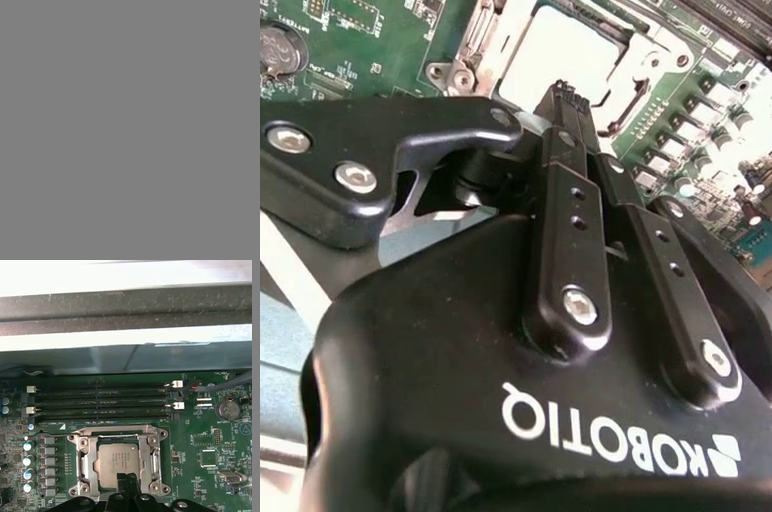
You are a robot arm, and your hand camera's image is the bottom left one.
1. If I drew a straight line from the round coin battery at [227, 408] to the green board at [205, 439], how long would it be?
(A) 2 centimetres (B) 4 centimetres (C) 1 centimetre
B
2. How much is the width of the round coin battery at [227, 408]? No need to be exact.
2 centimetres
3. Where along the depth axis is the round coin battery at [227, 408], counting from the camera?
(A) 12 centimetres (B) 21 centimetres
B
